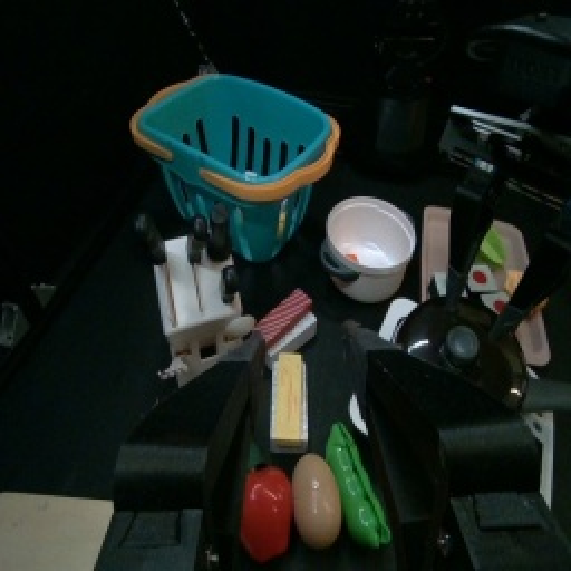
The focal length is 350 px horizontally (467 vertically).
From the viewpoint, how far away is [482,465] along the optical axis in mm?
69

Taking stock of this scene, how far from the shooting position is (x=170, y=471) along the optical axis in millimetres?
70

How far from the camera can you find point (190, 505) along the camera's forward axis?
0.070 m

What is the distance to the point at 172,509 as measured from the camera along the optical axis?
0.070m

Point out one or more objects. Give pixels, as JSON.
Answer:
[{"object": "blue basket", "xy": [233, 146]}, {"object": "green pea pod", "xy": [357, 491]}, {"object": "yellow block", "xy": [288, 398]}, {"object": "red tomato", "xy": [266, 514]}, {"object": "white bowl", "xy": [369, 235]}, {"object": "egg", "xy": [320, 502]}]

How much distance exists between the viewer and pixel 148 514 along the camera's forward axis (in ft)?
0.229

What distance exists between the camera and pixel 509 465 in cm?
6.9

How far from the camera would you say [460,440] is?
0.233ft
